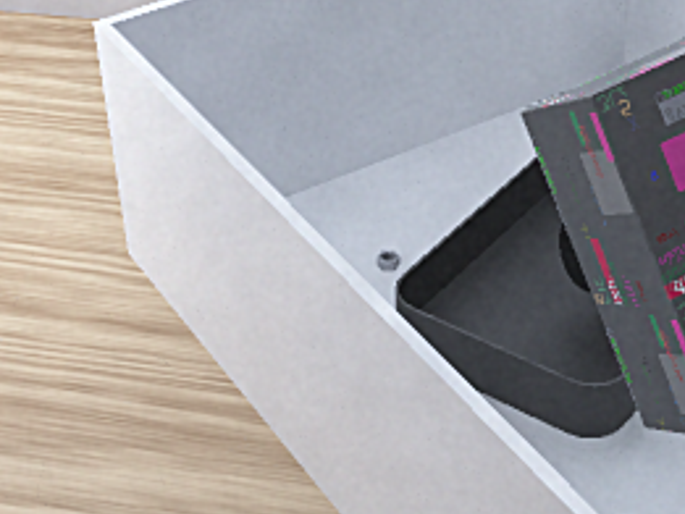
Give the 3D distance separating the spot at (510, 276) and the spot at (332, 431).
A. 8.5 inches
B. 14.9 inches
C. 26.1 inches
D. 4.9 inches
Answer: A.
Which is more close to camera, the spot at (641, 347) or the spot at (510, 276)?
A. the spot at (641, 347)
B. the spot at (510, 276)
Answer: A.
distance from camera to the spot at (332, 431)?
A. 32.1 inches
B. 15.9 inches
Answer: A.
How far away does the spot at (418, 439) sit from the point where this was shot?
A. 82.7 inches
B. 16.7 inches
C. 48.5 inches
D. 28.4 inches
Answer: D.
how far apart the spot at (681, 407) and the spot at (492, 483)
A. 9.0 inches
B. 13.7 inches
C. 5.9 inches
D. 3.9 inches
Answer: D.
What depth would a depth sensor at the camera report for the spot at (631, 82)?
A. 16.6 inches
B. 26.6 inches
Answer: B.
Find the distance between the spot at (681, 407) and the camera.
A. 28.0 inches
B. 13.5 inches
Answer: A.
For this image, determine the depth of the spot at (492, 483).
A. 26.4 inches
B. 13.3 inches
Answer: A.
